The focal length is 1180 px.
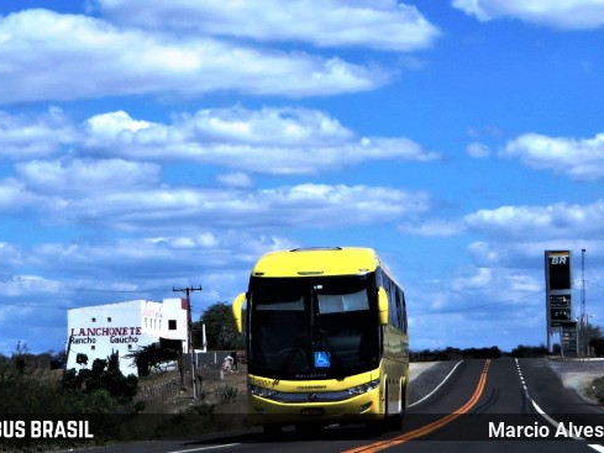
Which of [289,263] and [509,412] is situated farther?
[509,412]

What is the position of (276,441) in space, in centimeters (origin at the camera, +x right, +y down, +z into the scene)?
(-62, 511, 2814)

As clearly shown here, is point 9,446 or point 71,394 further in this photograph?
point 71,394

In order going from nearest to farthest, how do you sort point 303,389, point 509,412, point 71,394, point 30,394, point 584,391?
point 303,389
point 30,394
point 71,394
point 509,412
point 584,391

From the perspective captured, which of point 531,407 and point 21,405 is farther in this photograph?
point 531,407

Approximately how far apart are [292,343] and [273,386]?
1078 mm

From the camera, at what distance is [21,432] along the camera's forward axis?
97.1ft

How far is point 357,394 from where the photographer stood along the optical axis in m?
26.8

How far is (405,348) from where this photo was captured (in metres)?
37.2

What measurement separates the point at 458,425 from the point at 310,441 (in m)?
10.5

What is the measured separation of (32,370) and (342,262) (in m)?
10.9

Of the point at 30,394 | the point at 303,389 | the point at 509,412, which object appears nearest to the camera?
the point at 303,389

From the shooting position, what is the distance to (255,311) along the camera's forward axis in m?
27.7

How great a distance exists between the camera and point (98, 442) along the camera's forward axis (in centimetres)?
3375

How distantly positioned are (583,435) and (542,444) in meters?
6.16

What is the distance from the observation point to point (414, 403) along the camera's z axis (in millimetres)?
67691

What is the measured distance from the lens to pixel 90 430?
112 feet

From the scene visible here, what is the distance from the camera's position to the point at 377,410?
27048 millimetres

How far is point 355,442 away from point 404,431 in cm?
666

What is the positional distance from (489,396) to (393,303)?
136ft

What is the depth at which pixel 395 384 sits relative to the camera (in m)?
31.7

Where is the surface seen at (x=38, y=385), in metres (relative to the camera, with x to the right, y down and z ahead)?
(-7.31, 4.43, 32.87)

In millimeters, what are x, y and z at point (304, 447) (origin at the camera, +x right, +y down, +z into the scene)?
(51, 4599, 24609)
